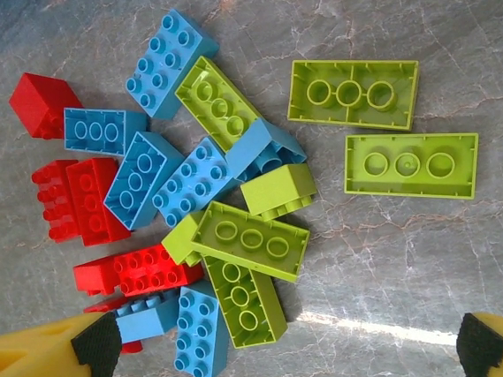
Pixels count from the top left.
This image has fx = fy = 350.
side offset from the gripper to the upturned lime brick seen at x=245, y=302: 2.7 cm to the left
the upturned lime brick seen at x=245, y=302 forward offset from the jaw tips along the tool axis: 10.0 cm
